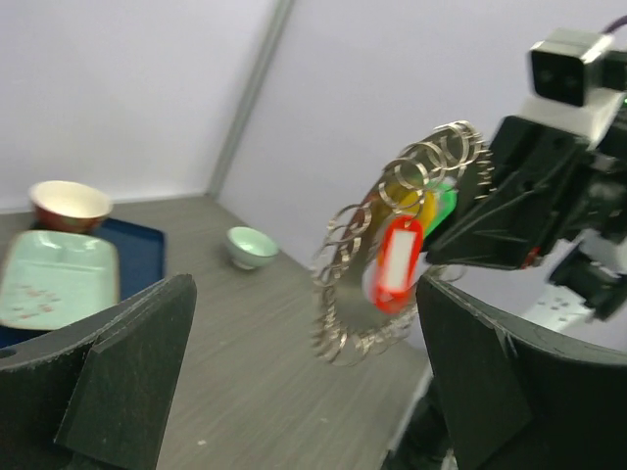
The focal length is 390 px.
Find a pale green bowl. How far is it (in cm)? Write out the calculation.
Position in the image: (251, 249)
Edge pixels: (226, 238), (272, 260)
Size in the image = sqrt((272 - 226)**2 + (260 - 238)**2) = 51 px
True size ~ 10.3 cm
Distance from the camera = focal length * true size / size in the image = 390 * 10.3 / 51 = 78.8 cm
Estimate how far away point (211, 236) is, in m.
0.863
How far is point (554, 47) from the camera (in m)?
0.244
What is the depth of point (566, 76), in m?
0.245
